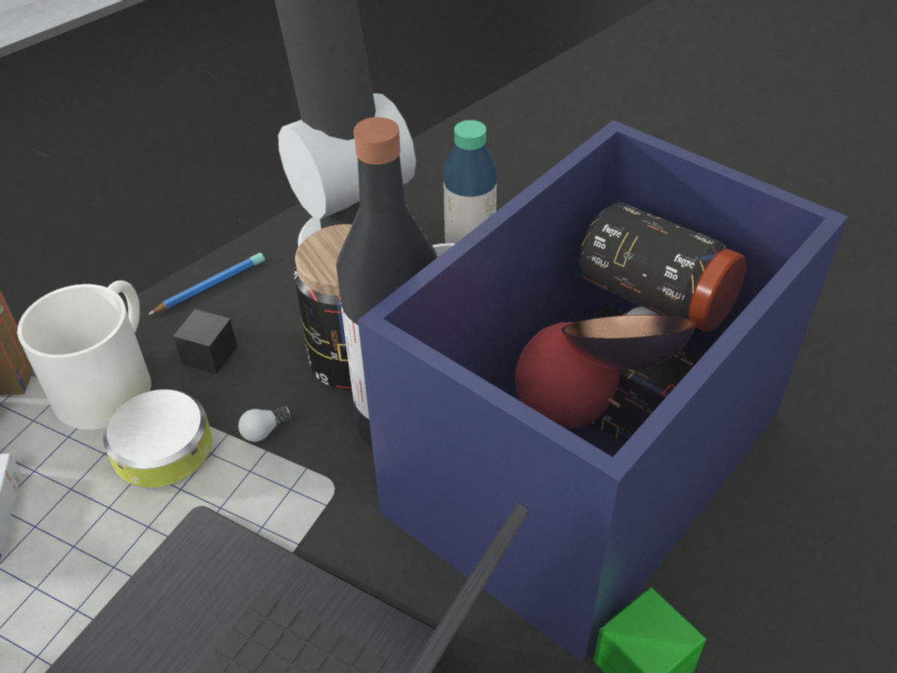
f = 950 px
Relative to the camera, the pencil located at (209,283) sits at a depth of 96.0 centimetres.
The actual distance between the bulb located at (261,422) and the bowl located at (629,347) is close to 33.3 centimetres.
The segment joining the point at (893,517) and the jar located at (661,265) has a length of 28.4 centimetres.
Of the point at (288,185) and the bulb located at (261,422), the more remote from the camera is the point at (288,185).
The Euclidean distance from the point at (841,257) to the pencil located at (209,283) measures 64.9 centimetres.
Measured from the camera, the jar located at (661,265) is 71.5 centimetres away.
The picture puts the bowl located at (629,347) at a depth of 64.4 centimetres.
